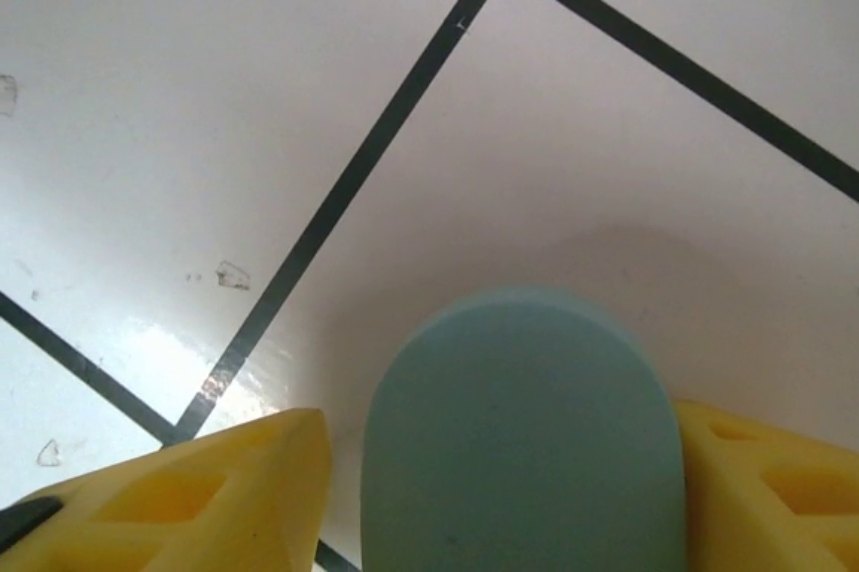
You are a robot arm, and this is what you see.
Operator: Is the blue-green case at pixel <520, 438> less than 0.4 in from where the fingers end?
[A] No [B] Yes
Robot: [A]
